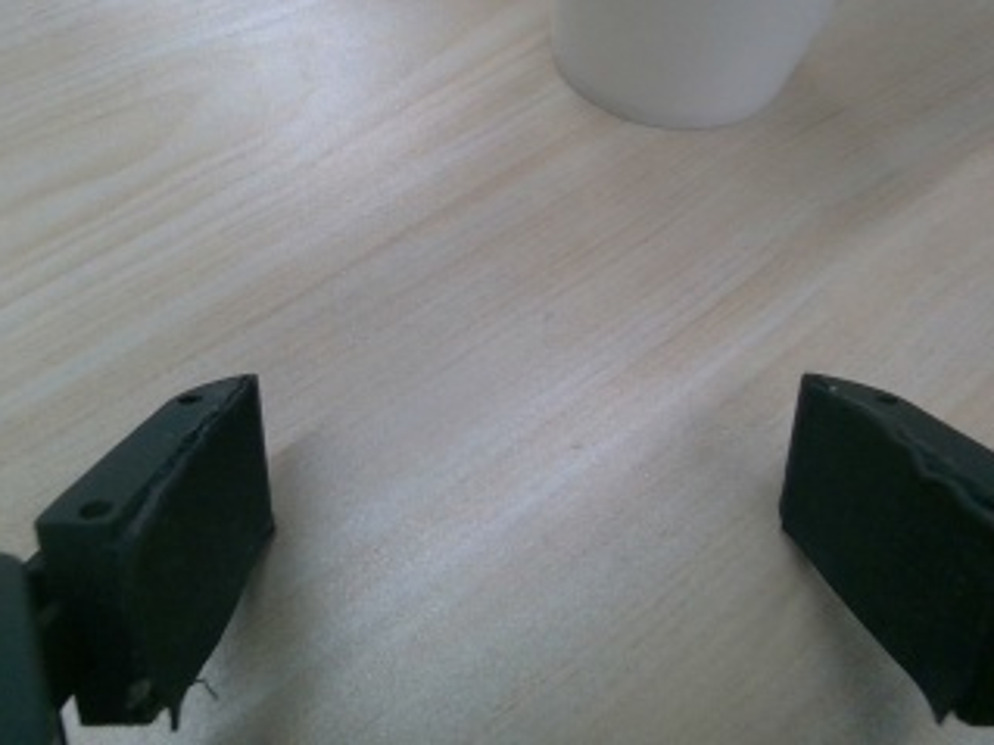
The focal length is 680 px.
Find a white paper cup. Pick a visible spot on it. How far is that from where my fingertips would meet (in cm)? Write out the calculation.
Where the fingertips would meet: at (516, 416), depth ~ 11.4 cm
White paper cup: at (674, 60), depth ~ 13.6 cm
Ahead = object depth - fingertip depth = 13.6 - 11.4 = 2.2 cm
Right of the fingertips ~ 3.4 cm
Down from the fingertips ~ -7.0 cm
Total distance = sqrt(ahead**2 + right**2 + down**2) = sqrt(2.2**2 + 3.4**2 + (-7.0)**2) = 8.1 cm
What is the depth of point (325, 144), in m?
0.15
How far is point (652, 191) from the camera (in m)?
0.14
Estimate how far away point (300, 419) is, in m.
0.12
